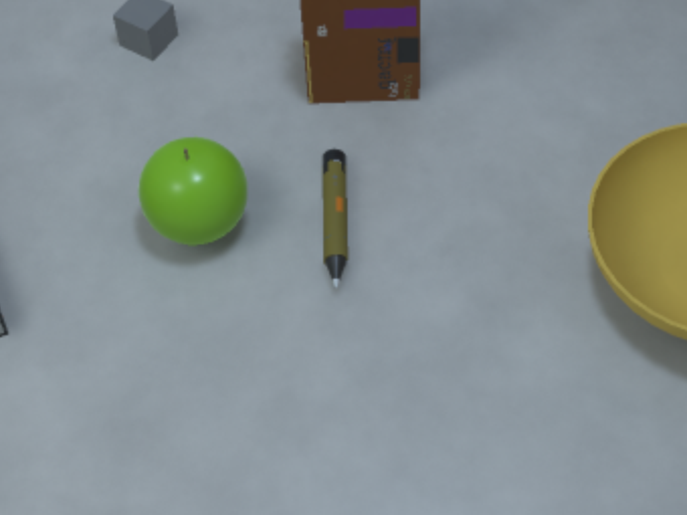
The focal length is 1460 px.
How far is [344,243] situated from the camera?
102.7cm

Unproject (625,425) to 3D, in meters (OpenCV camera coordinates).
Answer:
(0.184, 0.110, 0.952)

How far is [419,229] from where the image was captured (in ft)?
3.447

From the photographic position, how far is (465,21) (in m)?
1.171

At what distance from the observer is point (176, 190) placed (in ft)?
3.268

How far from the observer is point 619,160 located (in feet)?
3.349

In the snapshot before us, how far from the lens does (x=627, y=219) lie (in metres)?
1.031

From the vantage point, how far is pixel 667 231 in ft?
3.400

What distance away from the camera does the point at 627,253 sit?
101.9 centimetres

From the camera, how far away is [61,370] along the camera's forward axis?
3.253 feet
